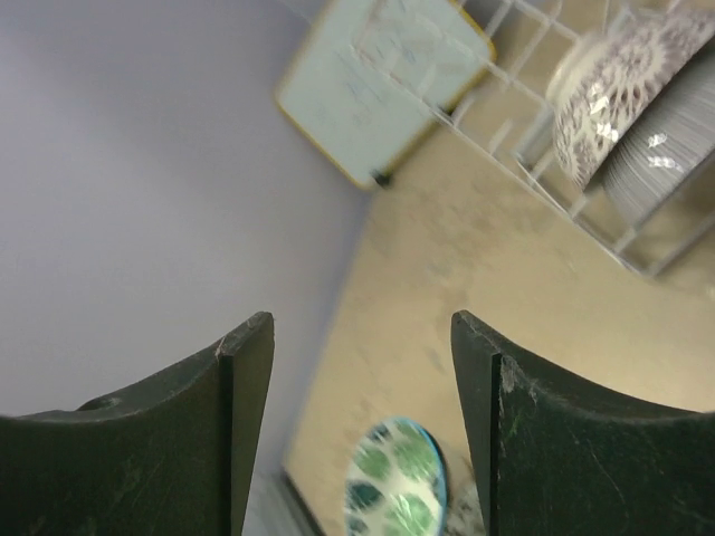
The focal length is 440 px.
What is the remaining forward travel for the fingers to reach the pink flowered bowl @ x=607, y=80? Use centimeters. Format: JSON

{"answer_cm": 13.2}

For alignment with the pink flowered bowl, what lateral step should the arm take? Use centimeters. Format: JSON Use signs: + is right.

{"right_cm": 12.4}

